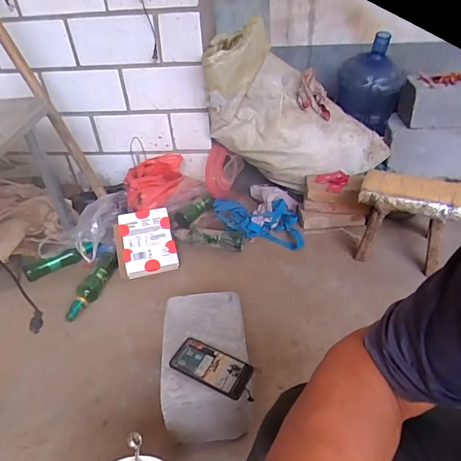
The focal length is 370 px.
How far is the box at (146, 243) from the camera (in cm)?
129.1
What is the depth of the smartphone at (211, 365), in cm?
75.7
